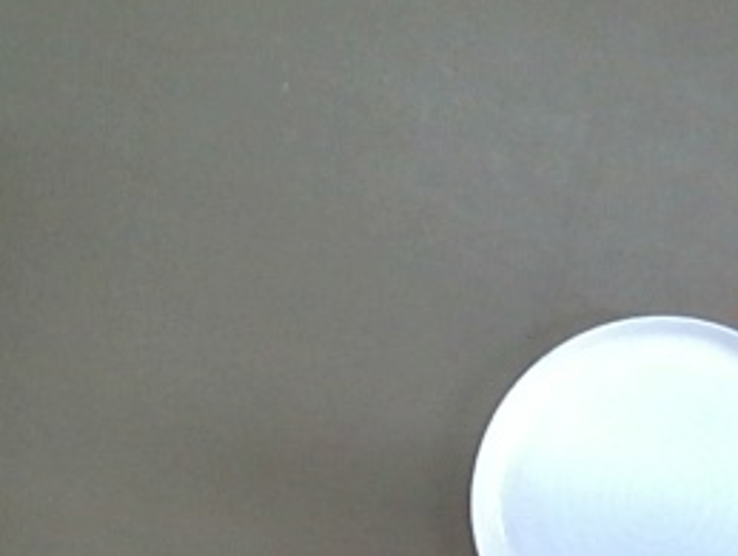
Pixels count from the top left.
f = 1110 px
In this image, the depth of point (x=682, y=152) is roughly 54 centimetres.
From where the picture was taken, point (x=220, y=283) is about 58 centimetres away.
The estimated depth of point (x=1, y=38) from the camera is 60 centimetres.
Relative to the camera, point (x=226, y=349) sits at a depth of 57 centimetres.
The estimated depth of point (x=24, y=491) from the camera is 59 centimetres.
